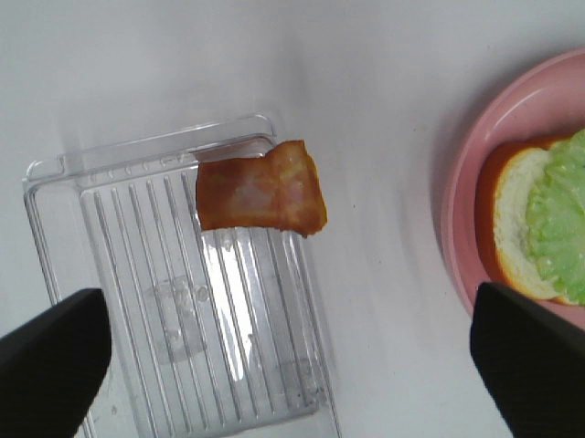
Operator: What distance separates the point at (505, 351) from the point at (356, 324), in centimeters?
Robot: That's roughly 19.4 centimeters.
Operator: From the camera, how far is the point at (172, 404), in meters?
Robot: About 0.291 meters from the camera.
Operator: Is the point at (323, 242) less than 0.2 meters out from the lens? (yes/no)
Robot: no
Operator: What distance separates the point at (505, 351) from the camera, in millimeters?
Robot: The camera is 106 millimeters from the point at (505, 351).
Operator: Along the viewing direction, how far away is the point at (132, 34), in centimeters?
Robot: Looks like 27.9 centimeters.
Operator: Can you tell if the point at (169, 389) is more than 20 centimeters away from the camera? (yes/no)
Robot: yes
